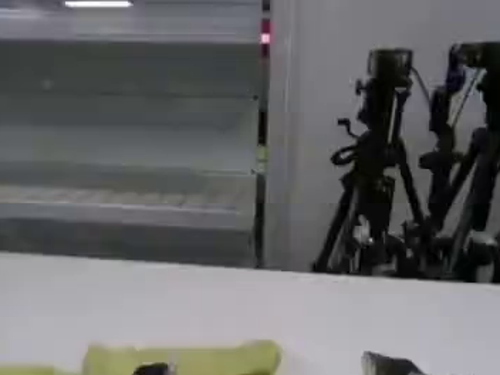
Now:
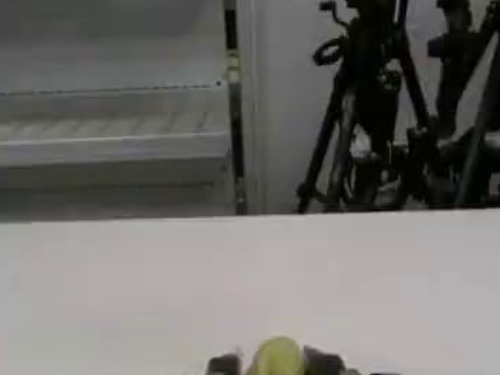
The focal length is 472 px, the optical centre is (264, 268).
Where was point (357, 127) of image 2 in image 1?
[361, 217]
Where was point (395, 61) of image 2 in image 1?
[390, 169]
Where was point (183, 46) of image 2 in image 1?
[228, 141]
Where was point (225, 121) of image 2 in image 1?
[252, 202]
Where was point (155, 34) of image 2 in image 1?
[206, 130]
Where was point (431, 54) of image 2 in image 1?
[421, 166]
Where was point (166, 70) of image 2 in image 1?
[212, 158]
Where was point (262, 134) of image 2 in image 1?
[286, 216]
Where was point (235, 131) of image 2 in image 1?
[258, 211]
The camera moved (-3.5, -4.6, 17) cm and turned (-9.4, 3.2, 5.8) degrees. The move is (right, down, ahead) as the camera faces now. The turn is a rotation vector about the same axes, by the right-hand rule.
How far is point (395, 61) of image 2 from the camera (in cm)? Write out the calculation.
Match in image 1: (390, 169)
Lens distortion: small
With the camera's turn undone = (390, 169) rotated by (9.4, -3.2, -5.8) degrees = (353, 75)
Parallax in x = 353 - 395 = -42 px
Pixels from centre = 353 - 264 = 89 px
Depth = (focal length * move right - pixels from centre * move ahead) / parallax = (472 * (-3.5) - 89 * 17) / (-42) = (-1652 - 1513) / (-42) = -3165 / (-42) = 75.4 cm
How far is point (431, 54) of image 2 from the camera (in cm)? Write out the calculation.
Match in image 1: (421, 166)
Lens distortion: small
With the camera's turn undone = (421, 166) rotated by (9.4, -3.2, -5.8) degrees = (384, 69)
Parallax in x = 384 - 431 = -47 px
Pixels from centre = 384 - 264 = 120 px
Depth = (focal length * move right - pixels from centre * move ahead) / parallax = (472 * (-3.5) - 120 * 17) / (-47) = (-1652 - 2040) / (-47) = -3692 / (-47) = 78.6 cm
